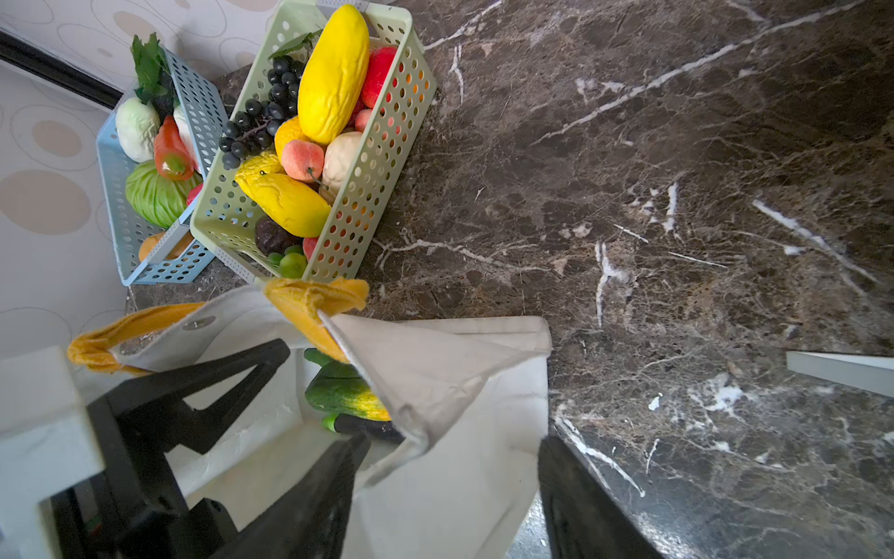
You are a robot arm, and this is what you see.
The horizontal offset in the image from the tool tip to the yellow handle seen at (88, 350) is 7.8 inches left.
To be level with the yellow handle seen at (88, 350), the gripper must still advance 3.1 inches.
